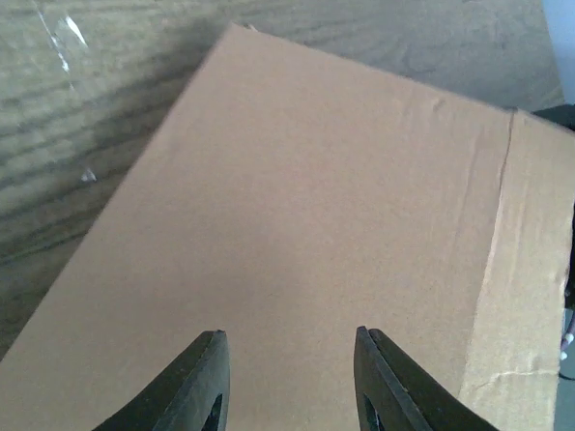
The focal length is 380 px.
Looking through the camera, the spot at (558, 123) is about 18.4 cm away.
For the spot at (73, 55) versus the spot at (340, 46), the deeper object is the spot at (340, 46).
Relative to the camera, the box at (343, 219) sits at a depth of 14.4 cm.
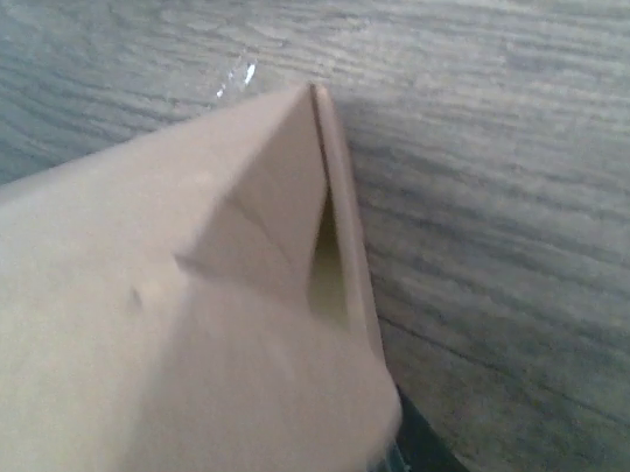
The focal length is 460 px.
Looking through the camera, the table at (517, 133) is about 16.6 cm away.
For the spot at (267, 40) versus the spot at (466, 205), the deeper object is the spot at (267, 40).
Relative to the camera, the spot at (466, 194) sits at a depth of 16.4 cm.
